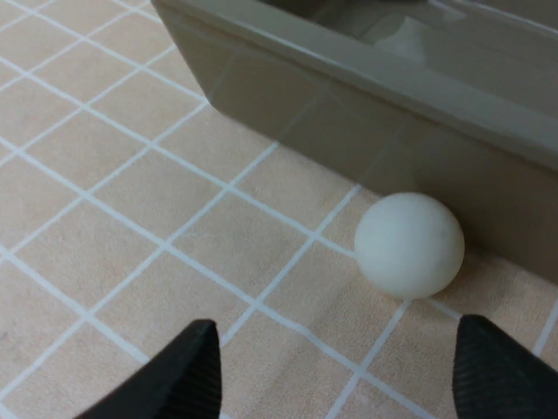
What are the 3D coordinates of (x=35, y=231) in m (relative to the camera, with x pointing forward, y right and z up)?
(0.224, -0.099, -0.009)

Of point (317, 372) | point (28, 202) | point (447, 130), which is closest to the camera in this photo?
point (447, 130)

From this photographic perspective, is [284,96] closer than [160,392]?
No

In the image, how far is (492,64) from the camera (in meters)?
0.278

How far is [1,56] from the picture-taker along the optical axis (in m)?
0.310

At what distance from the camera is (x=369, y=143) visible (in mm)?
199

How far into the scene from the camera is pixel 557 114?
0.832ft

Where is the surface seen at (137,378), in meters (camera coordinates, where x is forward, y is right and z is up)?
(0.090, -0.024, -0.028)

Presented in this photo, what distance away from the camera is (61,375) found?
0.186 meters

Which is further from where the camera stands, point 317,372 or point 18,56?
point 18,56

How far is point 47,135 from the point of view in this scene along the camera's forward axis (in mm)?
263

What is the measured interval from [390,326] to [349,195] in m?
0.067

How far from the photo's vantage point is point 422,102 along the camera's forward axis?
0.143 m

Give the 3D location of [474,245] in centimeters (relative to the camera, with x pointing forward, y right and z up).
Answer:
(21.5, 8.1, -1.5)

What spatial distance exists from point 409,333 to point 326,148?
0.279 feet

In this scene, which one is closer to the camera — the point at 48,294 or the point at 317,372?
the point at 317,372

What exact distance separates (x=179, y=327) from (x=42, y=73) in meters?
0.179

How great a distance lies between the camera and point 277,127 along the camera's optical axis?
0.790ft

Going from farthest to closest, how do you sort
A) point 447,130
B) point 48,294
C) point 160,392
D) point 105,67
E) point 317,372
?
point 105,67, point 48,294, point 317,372, point 447,130, point 160,392

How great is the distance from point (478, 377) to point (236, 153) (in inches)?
6.93

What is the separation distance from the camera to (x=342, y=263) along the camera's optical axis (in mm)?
214

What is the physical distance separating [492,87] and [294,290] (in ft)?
0.497

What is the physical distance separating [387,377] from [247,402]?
4.9 cm
